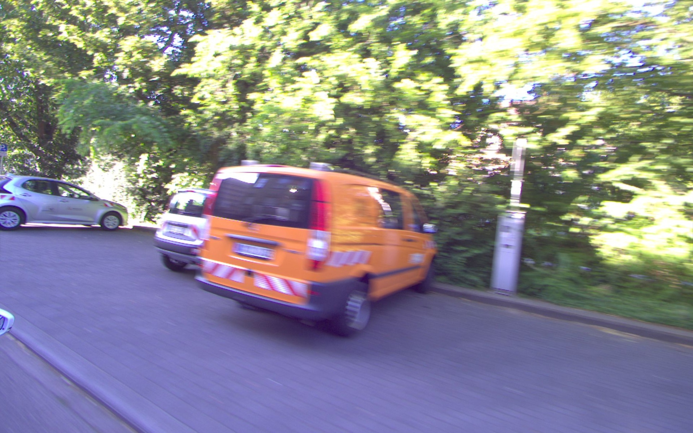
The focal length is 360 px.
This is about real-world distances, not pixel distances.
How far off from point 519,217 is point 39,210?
12594 millimetres

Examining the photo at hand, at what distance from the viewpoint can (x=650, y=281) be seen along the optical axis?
23.1 feet

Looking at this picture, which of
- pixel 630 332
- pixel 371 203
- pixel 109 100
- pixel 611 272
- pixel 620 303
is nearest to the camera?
pixel 371 203

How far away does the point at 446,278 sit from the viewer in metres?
8.05

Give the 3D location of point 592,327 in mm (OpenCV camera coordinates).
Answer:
(4025, 1611, 5873)

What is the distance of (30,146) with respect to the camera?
63.8 ft

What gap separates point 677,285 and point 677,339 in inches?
70.2

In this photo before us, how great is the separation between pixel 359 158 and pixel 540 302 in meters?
4.86

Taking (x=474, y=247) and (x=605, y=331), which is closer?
(x=605, y=331)

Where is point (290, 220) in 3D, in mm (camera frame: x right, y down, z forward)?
(-676, -66, 4183)

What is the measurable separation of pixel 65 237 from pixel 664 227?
547 inches

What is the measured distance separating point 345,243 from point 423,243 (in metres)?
2.95

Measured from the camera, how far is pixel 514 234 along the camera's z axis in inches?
289

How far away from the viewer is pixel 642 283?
23.8 ft

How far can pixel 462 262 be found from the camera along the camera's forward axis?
7.63 m

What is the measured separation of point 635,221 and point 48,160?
27537 millimetres

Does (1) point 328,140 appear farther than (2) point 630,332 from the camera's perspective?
Yes

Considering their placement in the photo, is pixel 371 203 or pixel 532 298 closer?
pixel 371 203

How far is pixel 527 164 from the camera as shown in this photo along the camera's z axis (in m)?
9.69

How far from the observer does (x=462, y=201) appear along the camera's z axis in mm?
7873

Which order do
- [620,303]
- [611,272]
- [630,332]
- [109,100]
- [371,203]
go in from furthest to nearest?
[109,100] > [611,272] > [620,303] > [630,332] > [371,203]

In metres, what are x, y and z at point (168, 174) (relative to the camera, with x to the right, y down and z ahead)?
(-6.98, -1.94, 13.86)

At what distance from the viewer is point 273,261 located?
379cm
